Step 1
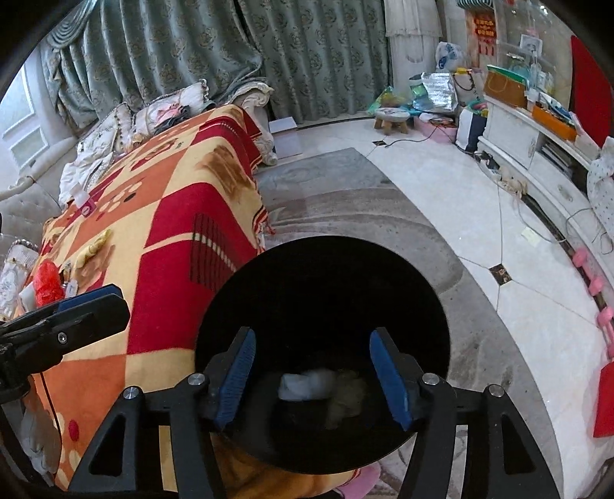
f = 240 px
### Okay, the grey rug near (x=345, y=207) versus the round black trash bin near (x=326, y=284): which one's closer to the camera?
the round black trash bin

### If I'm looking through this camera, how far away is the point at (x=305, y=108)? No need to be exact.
Somewhere near 169 centimeters.

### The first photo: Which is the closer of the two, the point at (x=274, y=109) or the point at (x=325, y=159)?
The point at (x=325, y=159) is closer to the camera.

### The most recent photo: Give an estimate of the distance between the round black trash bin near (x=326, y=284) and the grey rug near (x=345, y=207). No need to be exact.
Looks like 79 centimeters.

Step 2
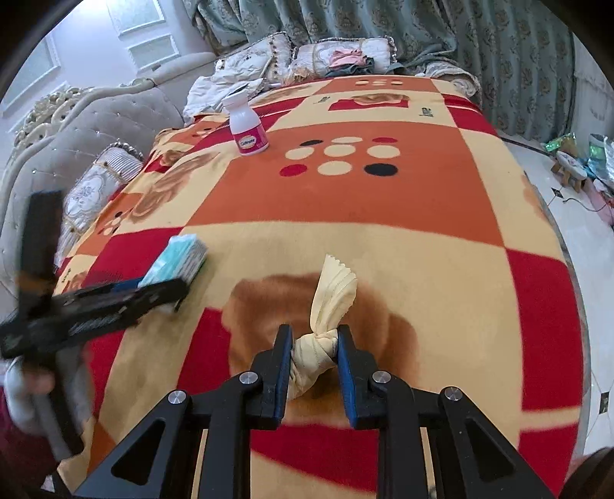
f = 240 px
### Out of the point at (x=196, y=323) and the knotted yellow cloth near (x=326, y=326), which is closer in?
The knotted yellow cloth near (x=326, y=326) is nearer the lens.

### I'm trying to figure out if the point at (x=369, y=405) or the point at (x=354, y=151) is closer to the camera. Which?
The point at (x=369, y=405) is nearer.

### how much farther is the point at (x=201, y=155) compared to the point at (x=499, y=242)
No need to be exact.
26 centimeters, approximately.

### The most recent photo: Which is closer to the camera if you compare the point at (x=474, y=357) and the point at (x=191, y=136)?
Looks like the point at (x=474, y=357).

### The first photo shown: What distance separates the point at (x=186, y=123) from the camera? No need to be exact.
Somewhere near 75 centimeters.

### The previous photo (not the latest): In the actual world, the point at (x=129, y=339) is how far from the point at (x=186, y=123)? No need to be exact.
Roughly 97 centimeters in a straight line.

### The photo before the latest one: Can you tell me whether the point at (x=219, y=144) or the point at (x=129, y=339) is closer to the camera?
The point at (x=129, y=339), I think.

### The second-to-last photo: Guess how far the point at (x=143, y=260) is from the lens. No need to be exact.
About 23 centimeters.

